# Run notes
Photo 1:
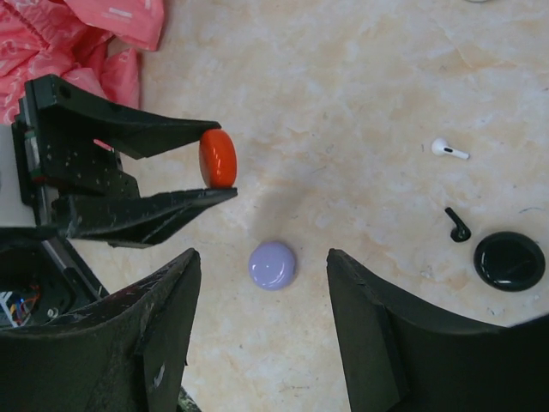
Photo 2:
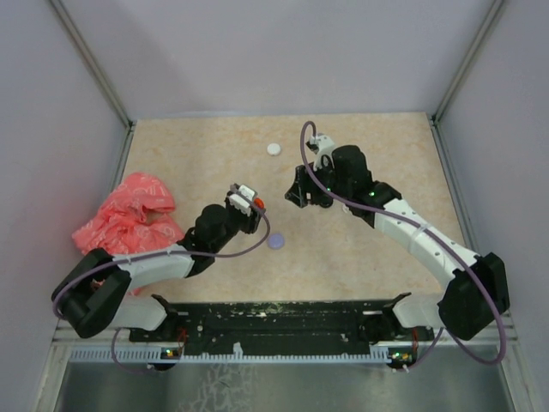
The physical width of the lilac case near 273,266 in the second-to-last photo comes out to 5 centimetres.
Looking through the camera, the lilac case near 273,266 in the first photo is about 34 centimetres away.
